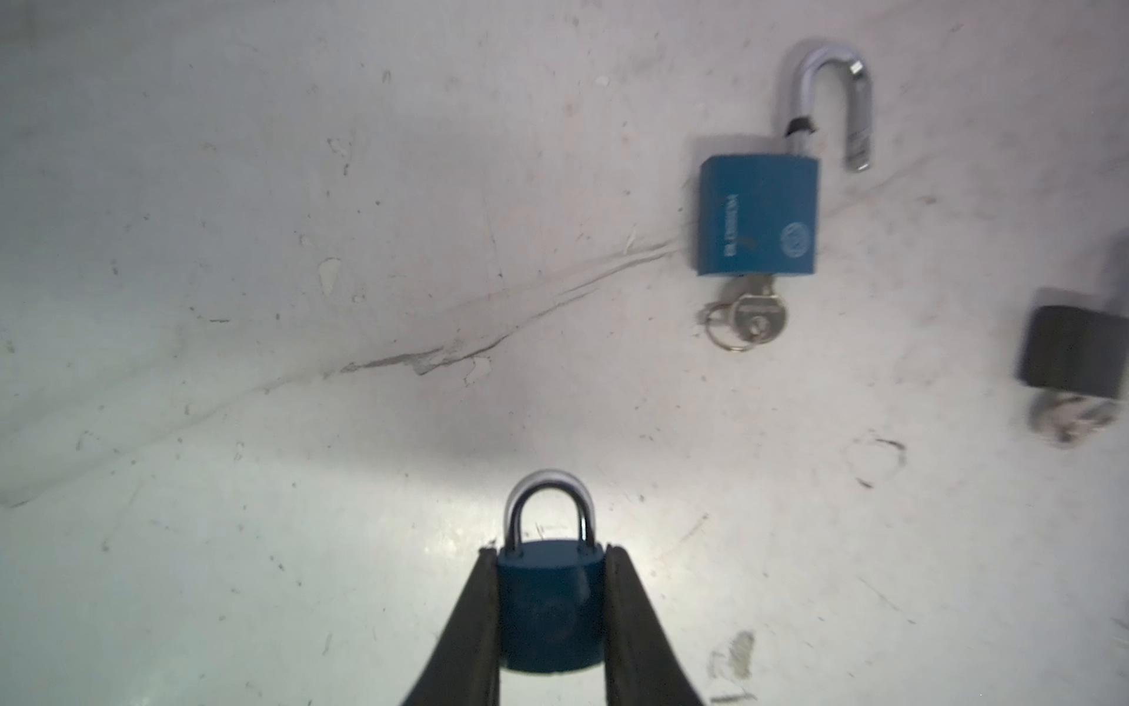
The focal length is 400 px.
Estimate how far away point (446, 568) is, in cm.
13.8
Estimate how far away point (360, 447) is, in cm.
13.3
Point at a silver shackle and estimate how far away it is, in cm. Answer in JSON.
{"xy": [543, 479], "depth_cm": 9.5}
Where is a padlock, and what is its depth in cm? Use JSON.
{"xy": [550, 572], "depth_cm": 8.2}
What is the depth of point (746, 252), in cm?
12.4
